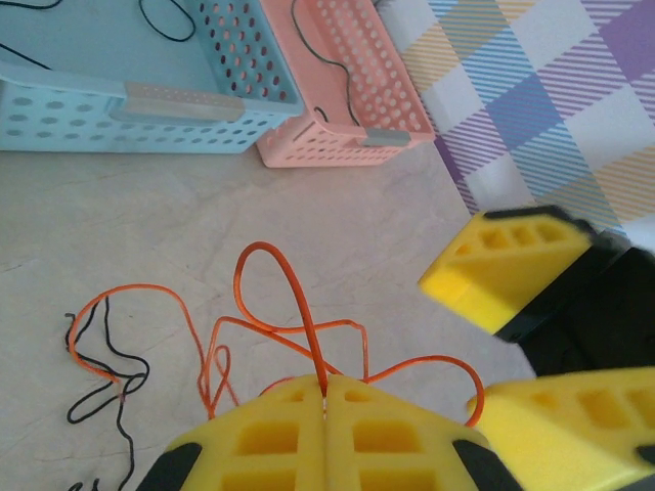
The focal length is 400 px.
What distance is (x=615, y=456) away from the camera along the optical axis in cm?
9.4

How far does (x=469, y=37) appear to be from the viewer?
2.186 feet

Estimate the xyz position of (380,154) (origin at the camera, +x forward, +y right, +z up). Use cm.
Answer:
(46.8, 6.8, 10.7)

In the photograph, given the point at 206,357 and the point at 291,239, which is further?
the point at 291,239

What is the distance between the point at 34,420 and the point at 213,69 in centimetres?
31.5

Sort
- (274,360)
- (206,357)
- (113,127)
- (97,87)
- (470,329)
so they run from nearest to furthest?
(97,87) < (113,127) < (206,357) < (274,360) < (470,329)

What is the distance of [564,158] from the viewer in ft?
2.002

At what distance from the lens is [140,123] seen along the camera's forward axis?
0.258 m

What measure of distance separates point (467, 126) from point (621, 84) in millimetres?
219

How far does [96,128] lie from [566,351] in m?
0.282

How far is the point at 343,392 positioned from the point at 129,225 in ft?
0.796

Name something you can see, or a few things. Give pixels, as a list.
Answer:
- thin black cable (103,369)

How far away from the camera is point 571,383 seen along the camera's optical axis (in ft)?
0.350

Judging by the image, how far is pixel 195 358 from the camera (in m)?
0.271

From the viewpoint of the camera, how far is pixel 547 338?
6.95 inches

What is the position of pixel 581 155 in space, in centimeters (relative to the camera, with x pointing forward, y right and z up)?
(59.5, 38.9, 13.6)

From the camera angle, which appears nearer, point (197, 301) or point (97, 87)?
point (97, 87)

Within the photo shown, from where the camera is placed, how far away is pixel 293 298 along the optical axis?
1.131ft
